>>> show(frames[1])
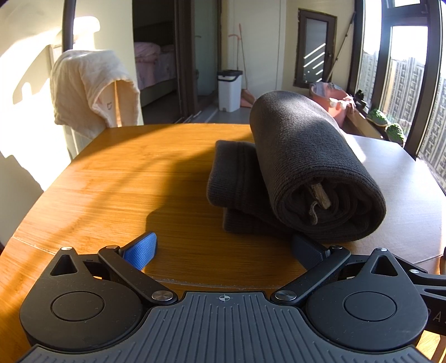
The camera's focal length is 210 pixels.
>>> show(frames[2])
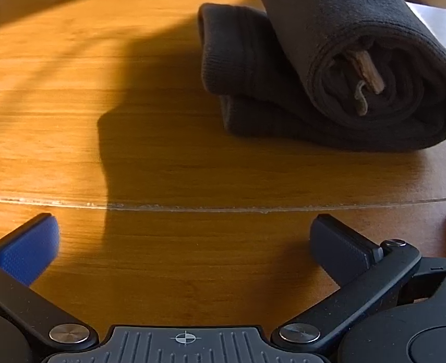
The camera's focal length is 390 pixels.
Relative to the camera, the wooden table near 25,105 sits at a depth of 212 mm.
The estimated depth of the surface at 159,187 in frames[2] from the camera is 180 mm.
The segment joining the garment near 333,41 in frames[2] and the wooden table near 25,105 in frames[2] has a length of 179 mm.
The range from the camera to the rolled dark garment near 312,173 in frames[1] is 109 mm.
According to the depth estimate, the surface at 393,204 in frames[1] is 189 mm from the camera.
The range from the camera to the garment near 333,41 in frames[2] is 149 mm.
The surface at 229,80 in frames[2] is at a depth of 188 mm.
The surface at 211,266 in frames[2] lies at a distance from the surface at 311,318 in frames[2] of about 86 mm.
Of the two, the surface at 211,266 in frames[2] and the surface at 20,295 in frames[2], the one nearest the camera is the surface at 20,295 in frames[2].
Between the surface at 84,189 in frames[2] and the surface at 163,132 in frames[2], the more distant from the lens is the surface at 163,132 in frames[2].
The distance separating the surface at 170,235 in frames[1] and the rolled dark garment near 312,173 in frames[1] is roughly 119 mm.
